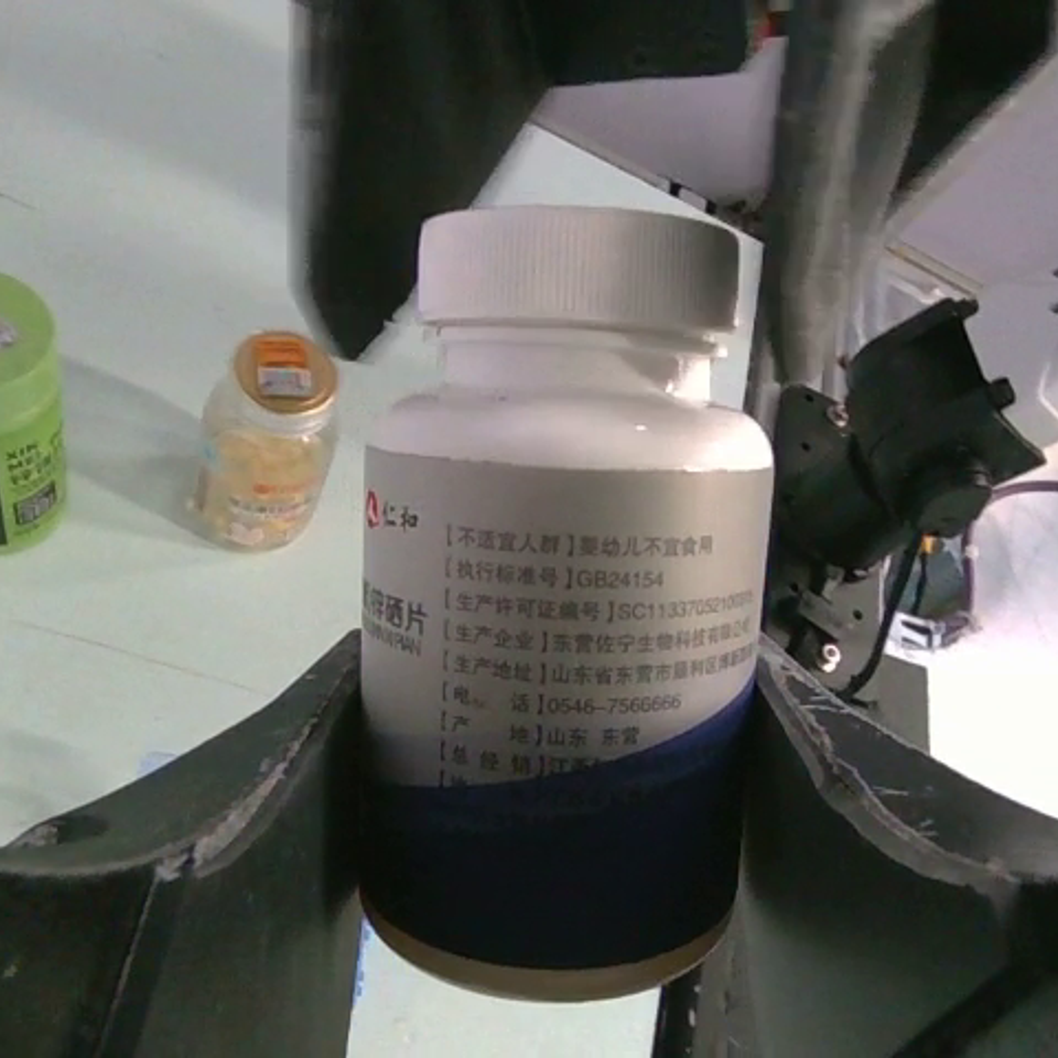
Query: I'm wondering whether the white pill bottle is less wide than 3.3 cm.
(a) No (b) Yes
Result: (a)
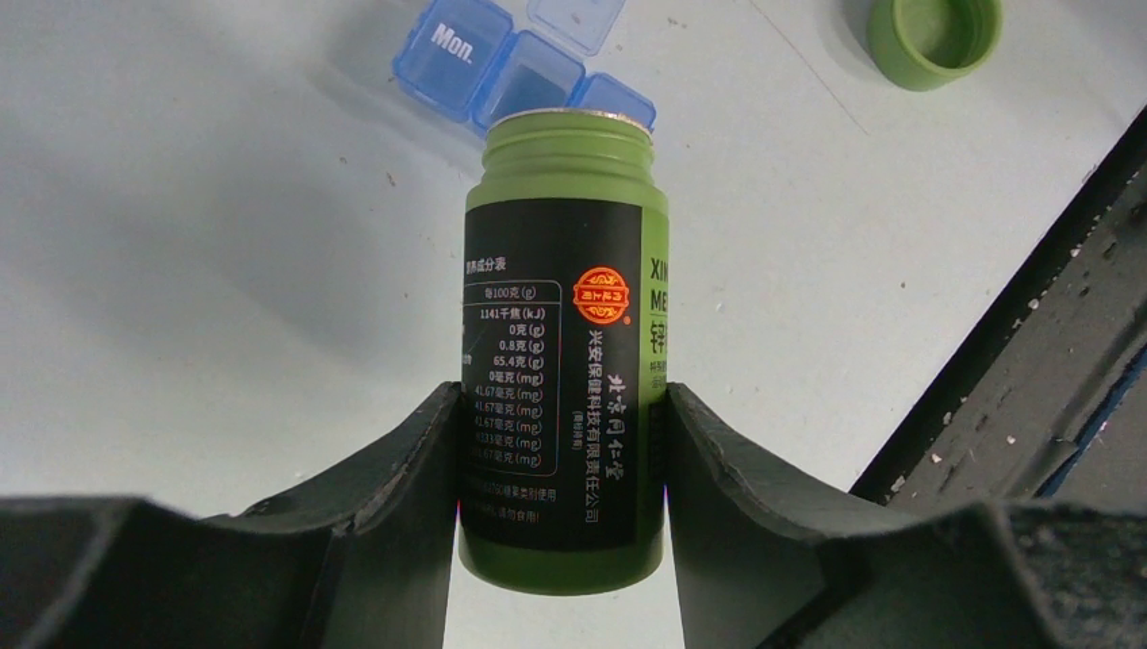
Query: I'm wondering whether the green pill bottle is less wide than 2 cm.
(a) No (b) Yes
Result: (a)
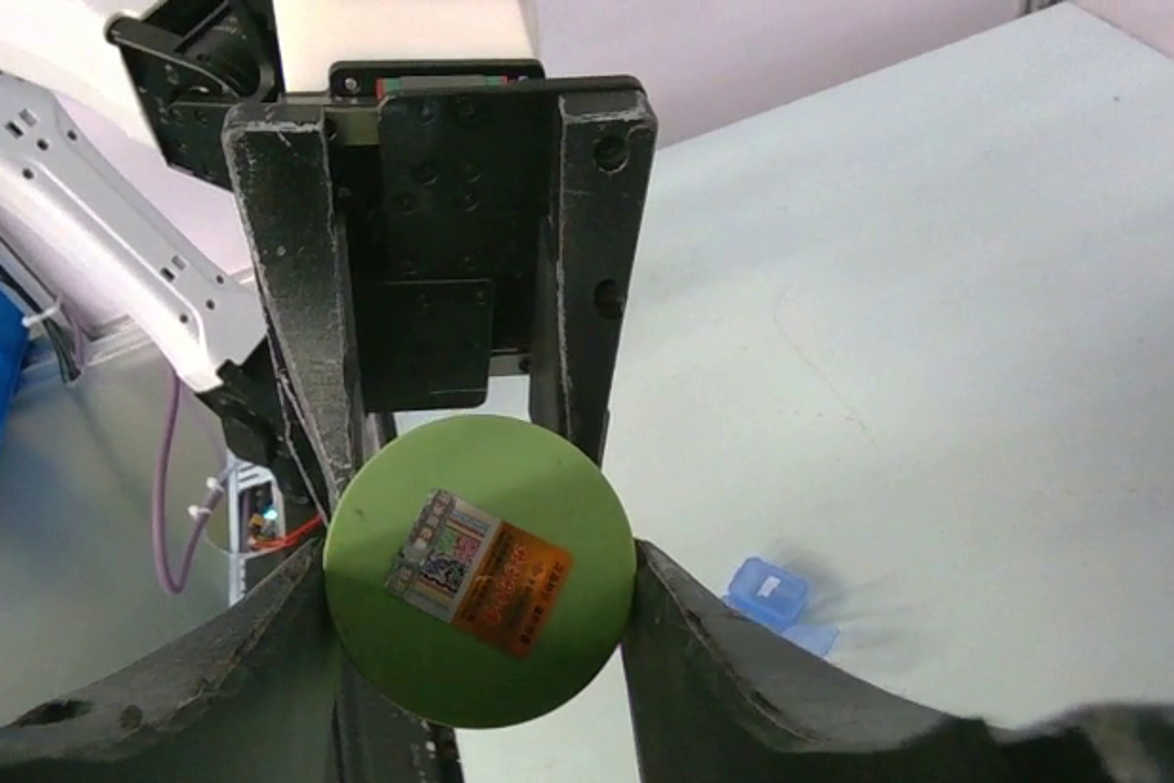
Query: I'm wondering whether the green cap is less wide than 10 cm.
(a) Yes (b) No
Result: (a)
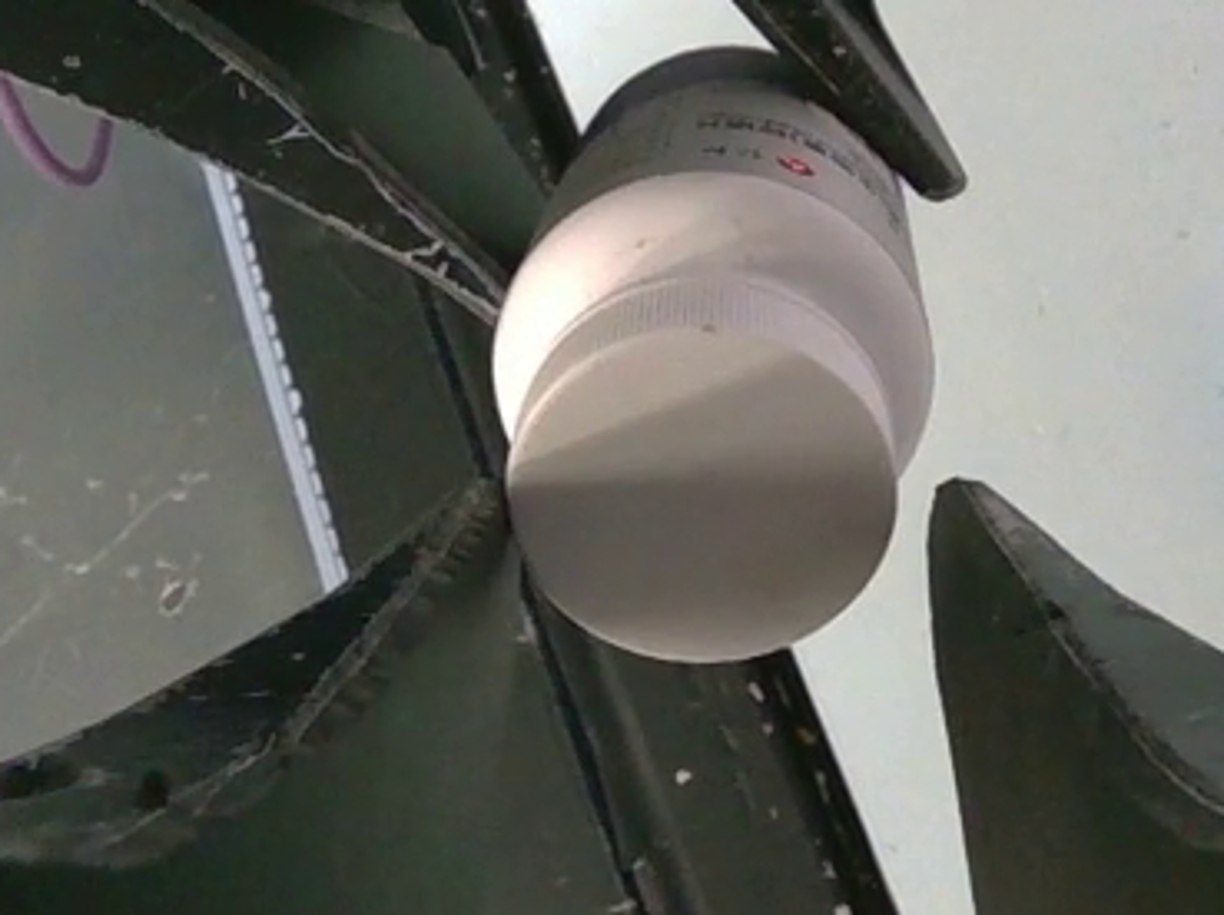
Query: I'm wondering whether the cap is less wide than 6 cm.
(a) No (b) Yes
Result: (b)
